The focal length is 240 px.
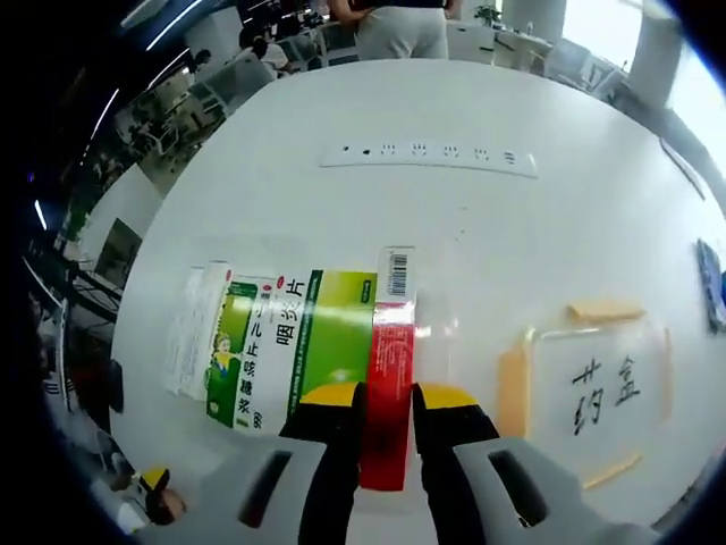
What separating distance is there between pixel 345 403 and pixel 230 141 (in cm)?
59.2

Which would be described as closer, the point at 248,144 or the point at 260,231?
the point at 260,231

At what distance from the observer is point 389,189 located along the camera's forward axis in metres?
0.265

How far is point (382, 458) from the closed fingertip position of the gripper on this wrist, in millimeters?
51

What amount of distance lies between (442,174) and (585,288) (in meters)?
0.213

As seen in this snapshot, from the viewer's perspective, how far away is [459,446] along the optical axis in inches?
2.42

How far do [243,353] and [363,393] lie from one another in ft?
0.323

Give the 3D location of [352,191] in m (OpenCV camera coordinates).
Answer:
(-0.043, -0.101, 0.269)

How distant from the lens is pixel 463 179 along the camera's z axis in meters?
0.263

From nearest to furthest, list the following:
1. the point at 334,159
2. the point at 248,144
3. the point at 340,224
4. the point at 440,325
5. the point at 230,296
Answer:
the point at 230,296 → the point at 440,325 → the point at 340,224 → the point at 334,159 → the point at 248,144

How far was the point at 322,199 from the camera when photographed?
0.269m

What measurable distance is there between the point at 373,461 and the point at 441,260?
0.176 m

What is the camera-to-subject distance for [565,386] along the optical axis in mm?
144

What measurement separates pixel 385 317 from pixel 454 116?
378 millimetres

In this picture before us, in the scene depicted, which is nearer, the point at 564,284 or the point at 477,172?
the point at 564,284

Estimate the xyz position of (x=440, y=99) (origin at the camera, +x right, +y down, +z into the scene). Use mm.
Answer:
(101, -344, 366)

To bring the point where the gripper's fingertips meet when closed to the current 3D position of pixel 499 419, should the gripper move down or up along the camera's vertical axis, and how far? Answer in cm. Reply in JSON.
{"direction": "down", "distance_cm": 6.1}

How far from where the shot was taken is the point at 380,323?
0.121 meters

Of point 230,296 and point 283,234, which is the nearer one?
point 230,296

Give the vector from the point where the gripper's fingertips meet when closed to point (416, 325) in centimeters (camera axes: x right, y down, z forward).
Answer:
(1.2, -1.4, 7.0)

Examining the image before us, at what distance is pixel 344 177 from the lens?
0.924 feet

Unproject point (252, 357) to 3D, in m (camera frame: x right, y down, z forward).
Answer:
(-0.093, 0.055, 0.138)

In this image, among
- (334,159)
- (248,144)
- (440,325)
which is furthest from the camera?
(248,144)

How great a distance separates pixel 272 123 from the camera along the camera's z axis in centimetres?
39.7

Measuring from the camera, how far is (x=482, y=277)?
0.686ft

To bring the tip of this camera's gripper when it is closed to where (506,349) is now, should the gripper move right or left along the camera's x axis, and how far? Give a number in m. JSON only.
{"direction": "right", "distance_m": 0.089}

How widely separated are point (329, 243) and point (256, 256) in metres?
0.091
